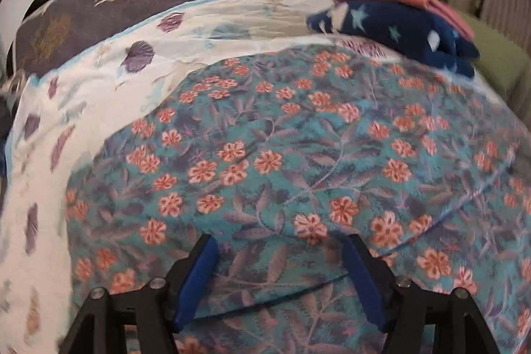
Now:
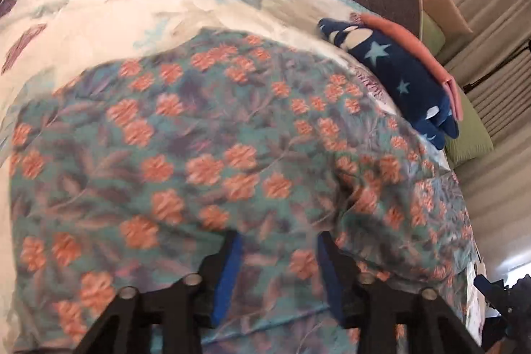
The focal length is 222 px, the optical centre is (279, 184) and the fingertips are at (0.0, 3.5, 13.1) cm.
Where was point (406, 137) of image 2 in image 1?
[418, 75]
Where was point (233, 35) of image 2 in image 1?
[213, 68]
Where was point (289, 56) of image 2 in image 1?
[267, 60]
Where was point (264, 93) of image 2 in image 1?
[247, 97]
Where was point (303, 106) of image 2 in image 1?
[289, 93]
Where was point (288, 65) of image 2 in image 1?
[268, 67]
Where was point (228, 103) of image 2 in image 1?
[215, 117]
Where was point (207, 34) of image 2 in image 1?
[190, 77]
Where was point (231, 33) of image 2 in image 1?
[211, 67]
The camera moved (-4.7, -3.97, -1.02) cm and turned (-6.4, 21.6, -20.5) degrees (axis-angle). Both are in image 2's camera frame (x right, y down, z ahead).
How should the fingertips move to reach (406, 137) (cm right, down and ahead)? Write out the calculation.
In image 1: (418, 75)
Lens distortion: too large to triangulate
Depth ≈ 25.1 cm
Right of the camera ≈ 16.5 cm
Down from the camera ≈ -6.0 cm
From the fingertips = (right, down, depth) - fingertips = (16.5, -6.0, 25.1) - (0.0, 3.5, 13.1) = (16.5, -9.5, 12.0) cm
If I closed now, would that point be between the fingertips? no
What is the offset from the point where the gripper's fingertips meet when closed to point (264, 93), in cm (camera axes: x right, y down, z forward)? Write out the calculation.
In image 1: (247, 97)
Lens distortion: small
With the camera's turn undone = (247, 97) rotated by (6.4, -21.6, 20.5) degrees = (195, 32)
Parallax in x = 195 - 264 = -69 px
Pixels from centre = 195 - 279 = -84 px
Depth = (focal length · move right - pixels from centre · move ahead) / parallax = (222 · (-4.7) - (-84) · (-1.02)) / (-69) = (-1043.4 - 85.68) / (-69) = -1129.08 / (-69) = 16.4 cm
Right of the camera ≈ -1.2 cm
Down from the camera ≈ -7.1 cm
From the fingertips = (right, down, depth) - fingertips = (-1.2, -7.1, 16.4) - (0.0, 3.5, 13.1) = (-1.2, -10.6, 3.3) cm
If I closed now, would that point be between the fingertips? no
